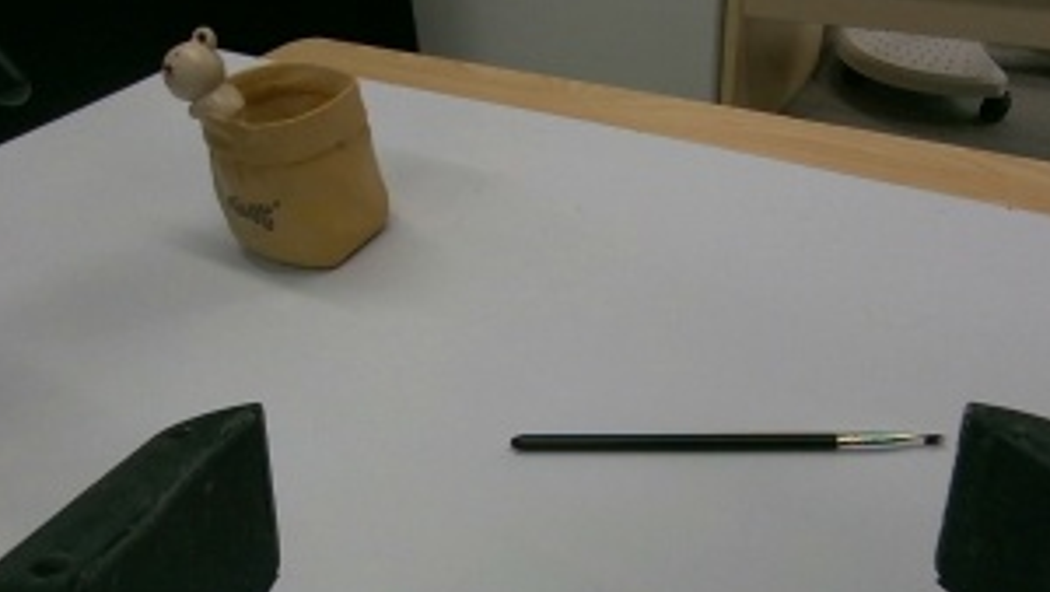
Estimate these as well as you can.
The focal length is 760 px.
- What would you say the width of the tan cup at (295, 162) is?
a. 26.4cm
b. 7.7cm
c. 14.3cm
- b
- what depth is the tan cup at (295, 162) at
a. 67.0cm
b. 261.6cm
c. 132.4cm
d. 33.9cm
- d
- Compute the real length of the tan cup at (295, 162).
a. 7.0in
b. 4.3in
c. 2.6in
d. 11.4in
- b
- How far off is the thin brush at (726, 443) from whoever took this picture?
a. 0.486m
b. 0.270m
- b
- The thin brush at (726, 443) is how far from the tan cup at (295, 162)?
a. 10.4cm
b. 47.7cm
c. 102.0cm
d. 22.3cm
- d
